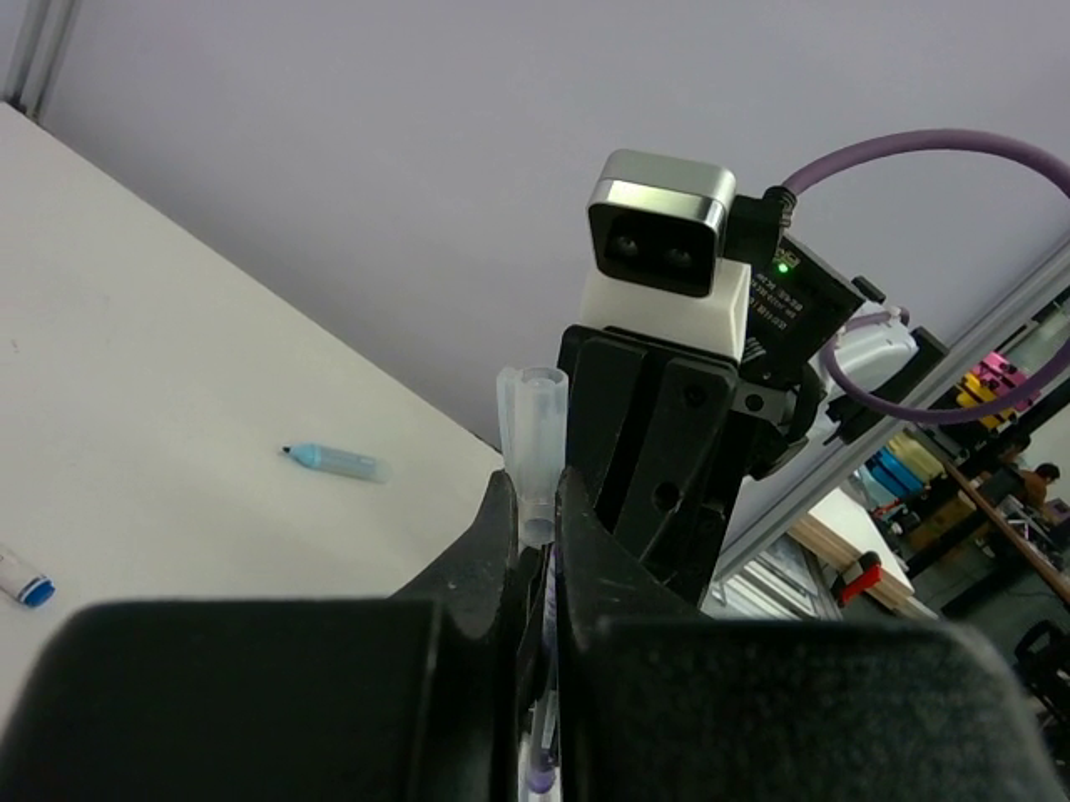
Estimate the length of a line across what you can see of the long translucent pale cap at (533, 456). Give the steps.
Real size ≈ 1.3 cm
Edges: (504, 456), (564, 456)
Size in the image = 564 − 504 = 60 px
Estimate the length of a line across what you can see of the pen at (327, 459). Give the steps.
Real size ≈ 10.3 cm
Edges: (283, 449), (390, 474)
Size in the image = √((390 − 283)² + (474 − 449)²) = 110 px
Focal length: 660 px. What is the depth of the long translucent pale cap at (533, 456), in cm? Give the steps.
Depth = focal length × real size / size in the image = 660 × 1.3 / 60 = 14.3 cm
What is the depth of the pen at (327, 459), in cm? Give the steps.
Depth = focal length × real size / size in the image = 660 × 10.3 / 110 = 61.8 cm
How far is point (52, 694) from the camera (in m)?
0.032
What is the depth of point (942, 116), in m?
0.642
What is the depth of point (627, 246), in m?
0.212
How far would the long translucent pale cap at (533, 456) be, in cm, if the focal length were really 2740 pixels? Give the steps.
Depth = focal length × real size / size in the image = 2740 × 1.3 / 60 = 59.4 cm
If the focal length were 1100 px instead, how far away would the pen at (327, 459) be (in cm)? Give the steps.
Depth = focal length × real size / size in the image = 1100 × 10.3 / 110 = 103.0 cm
